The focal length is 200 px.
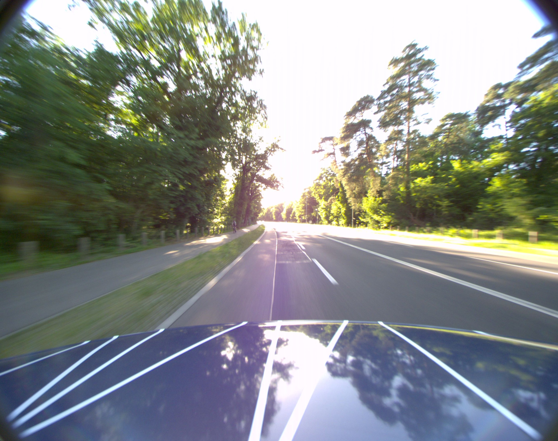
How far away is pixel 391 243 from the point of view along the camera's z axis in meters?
13.0

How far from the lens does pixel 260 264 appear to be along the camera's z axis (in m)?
7.71

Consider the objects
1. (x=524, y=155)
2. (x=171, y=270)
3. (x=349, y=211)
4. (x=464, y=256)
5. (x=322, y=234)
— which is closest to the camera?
(x=171, y=270)

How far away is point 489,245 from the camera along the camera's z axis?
10.2 meters

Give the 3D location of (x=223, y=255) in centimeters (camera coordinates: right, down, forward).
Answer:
(-274, 159, 955)

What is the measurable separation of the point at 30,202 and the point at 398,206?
33664mm

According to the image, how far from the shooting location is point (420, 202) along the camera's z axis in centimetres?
2695

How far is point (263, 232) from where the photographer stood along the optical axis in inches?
1072

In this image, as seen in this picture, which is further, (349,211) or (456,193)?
(349,211)

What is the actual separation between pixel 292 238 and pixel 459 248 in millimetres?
11197

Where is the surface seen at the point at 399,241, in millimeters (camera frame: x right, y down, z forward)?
(8466, 1319, 13908)

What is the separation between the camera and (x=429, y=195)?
2720cm

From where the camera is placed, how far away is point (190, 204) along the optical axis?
15731mm

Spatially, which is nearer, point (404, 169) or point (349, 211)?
point (404, 169)

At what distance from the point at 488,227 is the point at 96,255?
31.3 metres

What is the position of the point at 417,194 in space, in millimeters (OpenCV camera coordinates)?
(18543, -3867, 26535)

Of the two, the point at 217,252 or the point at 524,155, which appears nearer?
the point at 217,252

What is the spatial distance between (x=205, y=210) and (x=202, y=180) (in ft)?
10.1

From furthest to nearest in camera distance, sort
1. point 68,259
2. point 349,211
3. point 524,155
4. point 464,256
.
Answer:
point 349,211, point 524,155, point 464,256, point 68,259

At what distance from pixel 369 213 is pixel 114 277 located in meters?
32.7

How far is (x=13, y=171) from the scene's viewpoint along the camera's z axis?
22.6 feet

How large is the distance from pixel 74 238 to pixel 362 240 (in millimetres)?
15655

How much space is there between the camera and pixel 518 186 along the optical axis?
19335 mm
